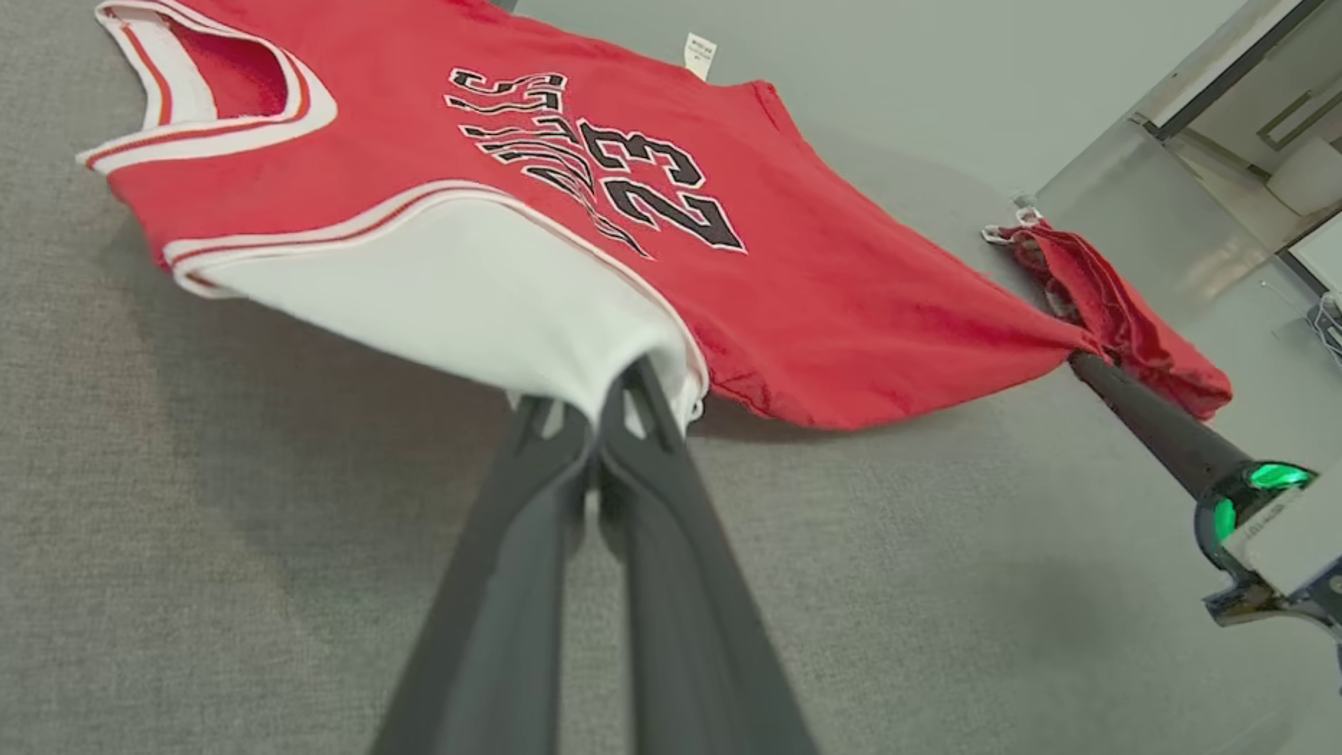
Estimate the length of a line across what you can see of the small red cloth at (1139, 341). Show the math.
Physical size ~ 17.9 cm
Opposite edges: (1020, 226), (1213, 413)
Apparent size = sqrt((1213 - 1020)**2 + (413 - 226)**2) = 269 px
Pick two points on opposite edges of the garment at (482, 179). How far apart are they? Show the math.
Physical size ~ 43.4 cm
Opposite edges: (144, 81), (1072, 350)
Apparent size = sqrt((1072 - 144)**2 + (350 - 81)**2) = 966 px
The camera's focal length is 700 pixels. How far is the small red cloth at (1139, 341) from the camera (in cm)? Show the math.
Distance = focal length * physical size / apparent size = 700 * 17.9 / 269 = 46.6 cm
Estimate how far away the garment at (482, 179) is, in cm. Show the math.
Distance = focal length * physical size / apparent size = 700 * 43.4 / 966 = 31.4 cm
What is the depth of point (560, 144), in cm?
35.2
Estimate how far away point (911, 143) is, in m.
1.023
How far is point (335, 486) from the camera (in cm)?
20.6
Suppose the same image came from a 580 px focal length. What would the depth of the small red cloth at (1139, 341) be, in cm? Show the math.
Distance = focal length * physical size / apparent size = 580 * 17.9 / 269 = 38.6 cm
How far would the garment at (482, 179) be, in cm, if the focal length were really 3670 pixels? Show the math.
Distance = focal length * physical size / apparent size = 3670 * 43.4 / 966 = 164.9 cm
